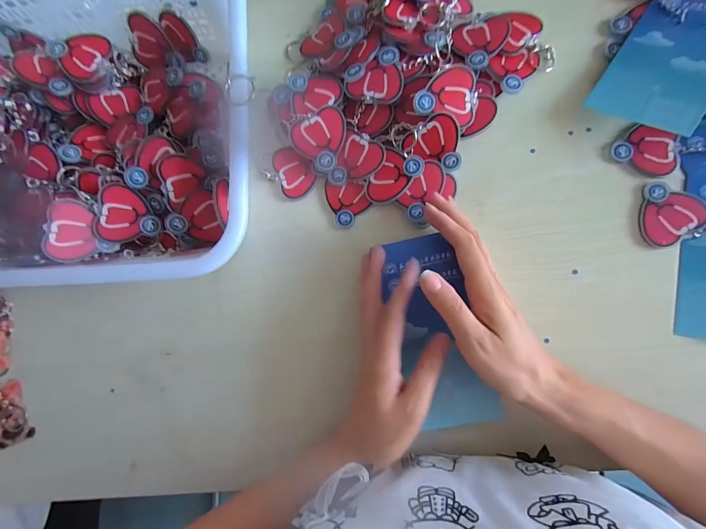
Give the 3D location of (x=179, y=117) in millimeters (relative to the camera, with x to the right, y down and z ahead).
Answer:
(-164, -140, 331)

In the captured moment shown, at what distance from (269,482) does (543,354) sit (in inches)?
9.72

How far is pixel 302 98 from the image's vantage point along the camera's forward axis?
0.327 m

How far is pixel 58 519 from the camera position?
0.624 meters

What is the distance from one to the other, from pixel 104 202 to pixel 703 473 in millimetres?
494

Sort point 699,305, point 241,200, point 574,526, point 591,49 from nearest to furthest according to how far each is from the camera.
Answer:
point 574,526 → point 241,200 → point 699,305 → point 591,49

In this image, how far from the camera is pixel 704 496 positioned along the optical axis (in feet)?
0.729

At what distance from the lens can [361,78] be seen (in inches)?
12.34

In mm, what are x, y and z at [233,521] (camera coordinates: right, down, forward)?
(-97, 208, 282)

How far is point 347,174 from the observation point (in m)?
0.325

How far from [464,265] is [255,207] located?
0.679 feet

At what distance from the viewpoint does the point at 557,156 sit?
31.5 centimetres

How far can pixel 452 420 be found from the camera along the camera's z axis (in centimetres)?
29.2

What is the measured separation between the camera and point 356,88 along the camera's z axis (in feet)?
1.046

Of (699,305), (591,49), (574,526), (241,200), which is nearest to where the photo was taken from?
(574,526)

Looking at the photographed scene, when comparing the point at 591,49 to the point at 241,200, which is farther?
the point at 591,49

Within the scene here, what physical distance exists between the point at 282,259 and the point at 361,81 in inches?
7.10

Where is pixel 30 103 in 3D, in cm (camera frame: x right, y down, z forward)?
(-31.9, -16.0, 34.4)

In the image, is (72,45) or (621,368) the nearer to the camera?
(621,368)

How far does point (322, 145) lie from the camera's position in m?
0.323

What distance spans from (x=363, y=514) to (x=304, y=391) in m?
0.124

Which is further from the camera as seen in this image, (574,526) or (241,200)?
(241,200)

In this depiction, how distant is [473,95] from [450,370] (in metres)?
0.240
